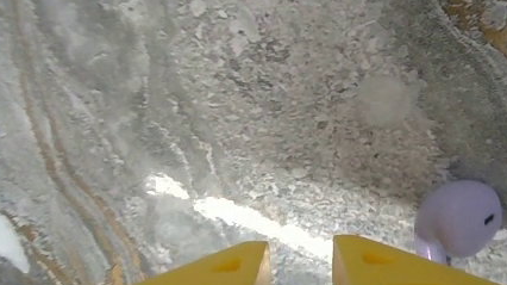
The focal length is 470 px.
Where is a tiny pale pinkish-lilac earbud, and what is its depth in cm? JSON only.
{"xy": [458, 218], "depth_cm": 9.7}
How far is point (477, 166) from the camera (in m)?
0.101
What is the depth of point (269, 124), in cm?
11.1
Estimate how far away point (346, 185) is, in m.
0.110
